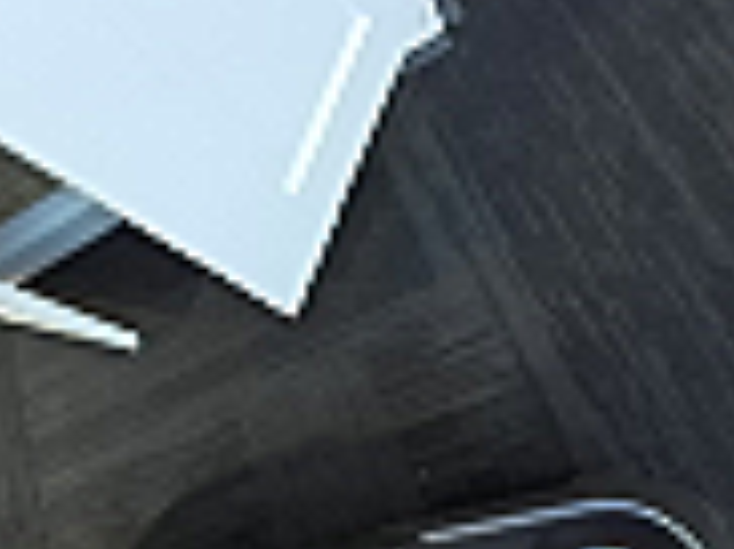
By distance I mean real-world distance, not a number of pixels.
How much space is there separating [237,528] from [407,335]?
299mm

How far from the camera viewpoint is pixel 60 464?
2.910 ft

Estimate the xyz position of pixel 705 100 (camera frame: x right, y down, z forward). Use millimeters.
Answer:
(343, -177, 806)

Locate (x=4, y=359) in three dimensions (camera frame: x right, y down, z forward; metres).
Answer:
(-0.535, 0.124, 0.966)

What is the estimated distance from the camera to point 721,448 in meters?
0.700

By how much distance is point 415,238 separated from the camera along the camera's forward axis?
2.782ft

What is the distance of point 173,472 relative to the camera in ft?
2.758

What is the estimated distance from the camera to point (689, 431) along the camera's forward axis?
711 millimetres

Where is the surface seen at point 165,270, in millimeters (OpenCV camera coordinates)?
(-275, -6, 933)

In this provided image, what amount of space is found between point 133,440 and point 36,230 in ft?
1.122

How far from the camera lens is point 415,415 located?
78.4cm

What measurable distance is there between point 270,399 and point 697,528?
1.649ft

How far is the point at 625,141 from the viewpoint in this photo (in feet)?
2.676

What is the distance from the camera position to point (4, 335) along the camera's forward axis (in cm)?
97.5

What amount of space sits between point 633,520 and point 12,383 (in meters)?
0.840

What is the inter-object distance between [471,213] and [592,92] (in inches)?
7.23

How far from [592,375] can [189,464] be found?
46.8 cm

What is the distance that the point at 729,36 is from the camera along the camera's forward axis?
2.689 ft
